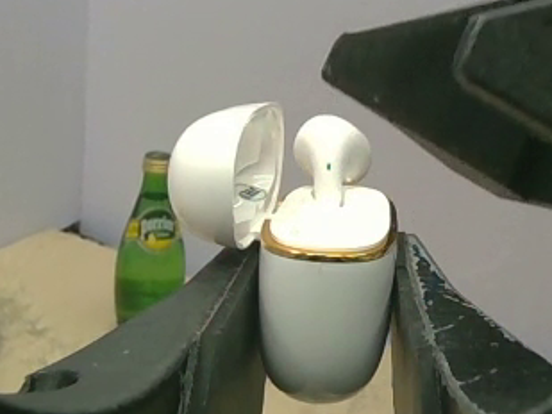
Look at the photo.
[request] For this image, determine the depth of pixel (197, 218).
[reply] ~11.7 cm.
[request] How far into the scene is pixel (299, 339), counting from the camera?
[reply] ~11.2 cm.
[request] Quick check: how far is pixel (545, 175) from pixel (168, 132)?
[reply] ~71.8 cm.
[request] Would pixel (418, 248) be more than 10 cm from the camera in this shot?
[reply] Yes.
